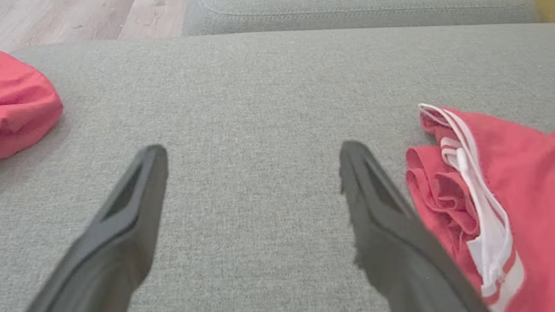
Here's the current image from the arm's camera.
range to the spot at (150, 14)	146.8cm.
depth order the spot at (189, 211) vs the spot at (550, 226) - farther	The spot at (189, 211).
depth order the spot at (217, 99) vs the spot at (537, 242) - farther	The spot at (217, 99).
the spot at (146, 21) observed depth	141.8cm.
the spot at (26, 250) z-depth	24.4cm.
range the spot at (150, 14) to the spot at (189, 211)	136.9cm.
